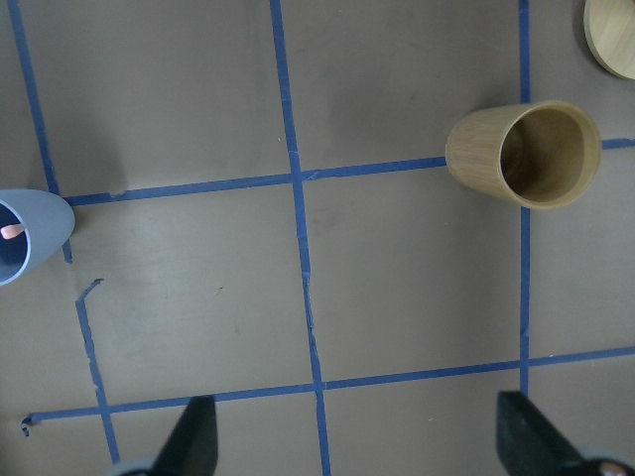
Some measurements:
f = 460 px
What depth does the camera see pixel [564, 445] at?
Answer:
112 mm.
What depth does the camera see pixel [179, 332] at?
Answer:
507 mm.
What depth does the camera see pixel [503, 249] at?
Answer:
499 mm.
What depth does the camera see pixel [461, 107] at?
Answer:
464 mm.
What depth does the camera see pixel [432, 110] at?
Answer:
464 mm.
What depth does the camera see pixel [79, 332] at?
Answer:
502 mm.
